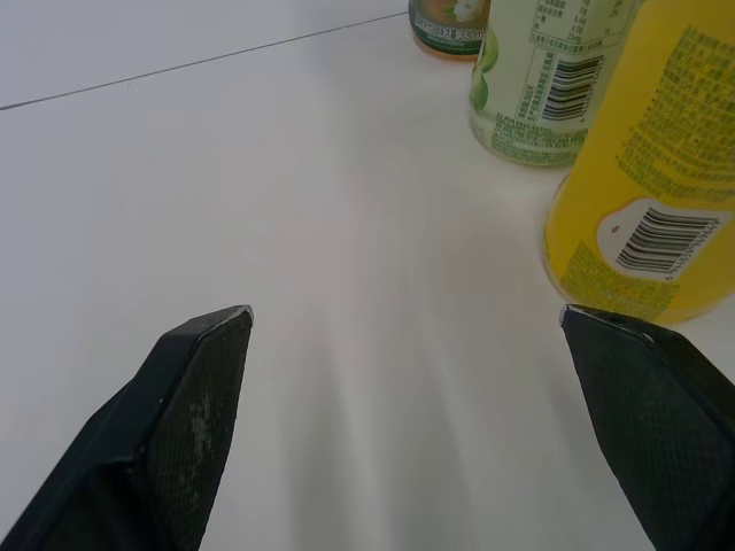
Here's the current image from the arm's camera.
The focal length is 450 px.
The camera sees the spot at pixel (501, 220) at a depth of 18 cm.
The camera sees the spot at pixel (298, 46) at a depth of 26 cm.
The camera sees the spot at pixel (635, 140) at a depth of 11 cm.
The camera sees the spot at pixel (348, 509) at a depth of 14 cm.
The camera sees the spot at pixel (232, 348) at a depth of 9 cm.
The camera sees the spot at pixel (286, 425) at a depth of 15 cm.
The photo places the spot at pixel (87, 86) at a depth of 26 cm.
Straight-line distance, the spot at pixel (348, 509) to the spot at pixel (232, 348): 8 cm.
